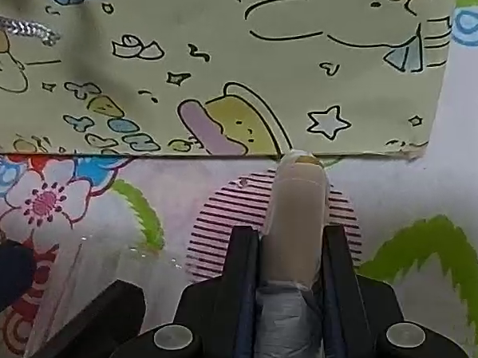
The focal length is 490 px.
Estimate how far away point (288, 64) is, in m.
0.137
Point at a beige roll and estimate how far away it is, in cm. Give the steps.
Location: (299, 210)
Opposite edges: (266, 215), (325, 224)
Size in pixels = √((325 − 266)² + (224 − 215)²) = 60 px
Physical size ≈ 1.4 cm
Distance = focal length × physical size ÷ size in pixels = 490 × 1.4 ÷ 60 = 11.4 cm
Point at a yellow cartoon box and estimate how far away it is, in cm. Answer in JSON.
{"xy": [210, 19], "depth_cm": 12.3}
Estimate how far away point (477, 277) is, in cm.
14.2
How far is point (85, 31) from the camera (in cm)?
12.8
